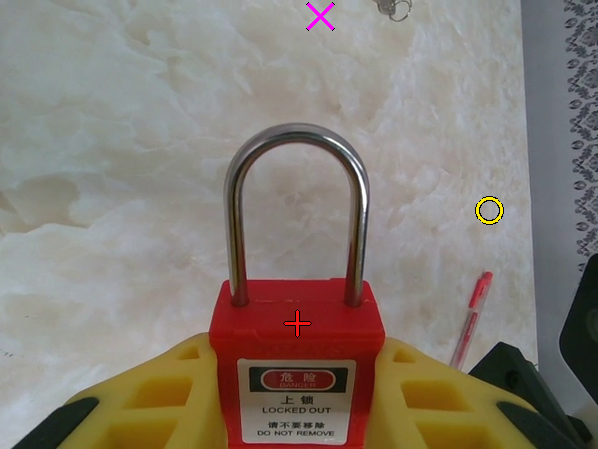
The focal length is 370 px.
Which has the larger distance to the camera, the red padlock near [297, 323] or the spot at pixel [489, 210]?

Comparing the red padlock near [297, 323] with the spot at pixel [489, 210], the object at greater depth is the spot at pixel [489, 210].

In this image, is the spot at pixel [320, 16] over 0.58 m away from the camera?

No.

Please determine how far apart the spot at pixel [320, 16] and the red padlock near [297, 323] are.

Between the spot at pixel [320, 16] and the red padlock near [297, 323], the distance is 0.286 m.

